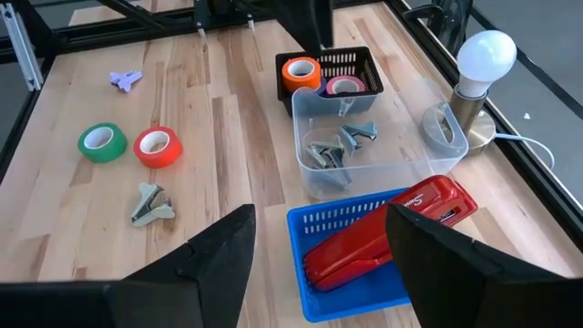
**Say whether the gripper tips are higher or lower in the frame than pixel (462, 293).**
In the frame, the gripper tips appear higher than pixel (462, 293).

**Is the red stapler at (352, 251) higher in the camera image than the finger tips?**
No.

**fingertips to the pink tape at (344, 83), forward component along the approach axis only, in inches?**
Approx. 16.1 in.

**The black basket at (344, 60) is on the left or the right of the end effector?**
Confirmed: right.

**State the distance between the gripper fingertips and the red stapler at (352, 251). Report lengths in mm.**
I estimate 182 mm.

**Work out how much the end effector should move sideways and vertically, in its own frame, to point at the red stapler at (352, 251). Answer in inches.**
The alignment correction needed for the red stapler at (352, 251) in the tool frame is 1.6 in to the right and 4.6 in down.

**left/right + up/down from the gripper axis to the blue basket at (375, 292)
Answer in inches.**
Move the gripper 2.9 in to the right and 7.3 in down.

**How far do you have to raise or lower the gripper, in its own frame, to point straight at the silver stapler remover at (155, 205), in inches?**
You'd move 5.3 in down.

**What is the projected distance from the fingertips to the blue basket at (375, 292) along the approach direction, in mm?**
Roughly 153 mm.

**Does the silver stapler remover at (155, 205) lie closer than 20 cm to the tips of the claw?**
no

